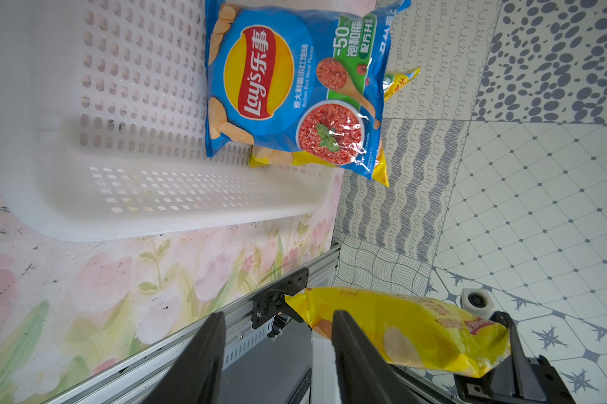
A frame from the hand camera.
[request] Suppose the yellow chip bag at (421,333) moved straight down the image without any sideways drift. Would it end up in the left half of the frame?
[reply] No
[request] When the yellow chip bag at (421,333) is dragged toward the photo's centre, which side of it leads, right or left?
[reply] Left
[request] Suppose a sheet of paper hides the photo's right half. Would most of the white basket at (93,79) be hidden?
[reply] No
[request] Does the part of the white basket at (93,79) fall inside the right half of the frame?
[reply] No
